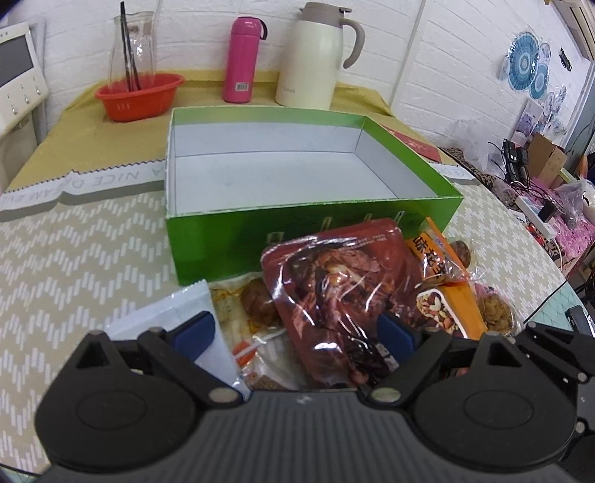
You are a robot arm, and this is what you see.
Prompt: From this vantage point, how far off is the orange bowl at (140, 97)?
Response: 0.35 metres.

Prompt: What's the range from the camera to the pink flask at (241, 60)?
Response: 0.47 metres.

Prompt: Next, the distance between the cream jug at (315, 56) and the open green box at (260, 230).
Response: 0.49 metres.

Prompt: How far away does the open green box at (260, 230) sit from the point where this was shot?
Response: 0.18 metres.

